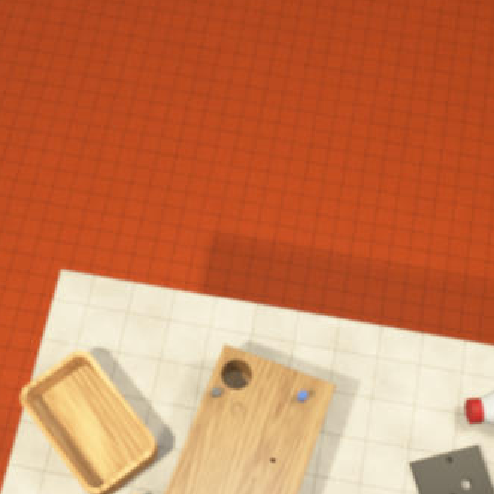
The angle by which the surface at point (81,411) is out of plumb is 90 degrees.
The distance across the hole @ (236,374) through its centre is 3.5 centimetres.
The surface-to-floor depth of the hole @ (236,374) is 4.9 centimetres.
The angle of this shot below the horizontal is 66 degrees.
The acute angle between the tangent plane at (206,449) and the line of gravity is 90 degrees.
